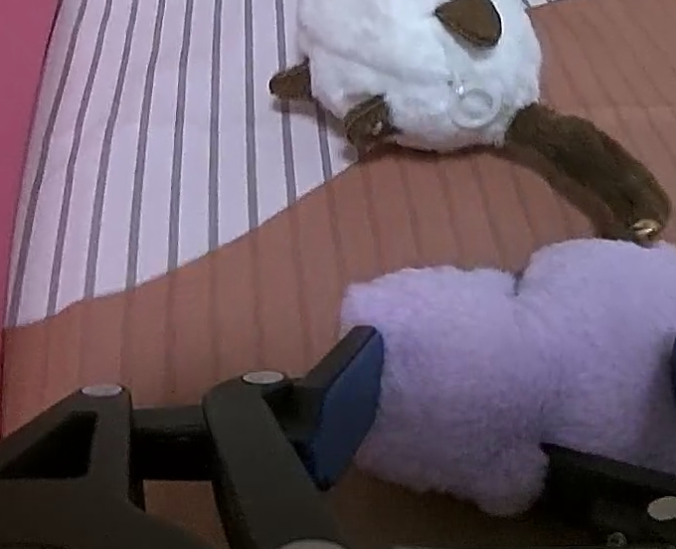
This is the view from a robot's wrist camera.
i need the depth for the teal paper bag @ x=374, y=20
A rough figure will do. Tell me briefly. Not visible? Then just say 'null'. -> null
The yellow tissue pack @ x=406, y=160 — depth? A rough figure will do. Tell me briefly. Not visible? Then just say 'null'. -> null
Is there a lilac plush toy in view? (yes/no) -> Yes.
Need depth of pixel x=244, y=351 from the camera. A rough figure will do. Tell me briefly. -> The depth is 8 in.
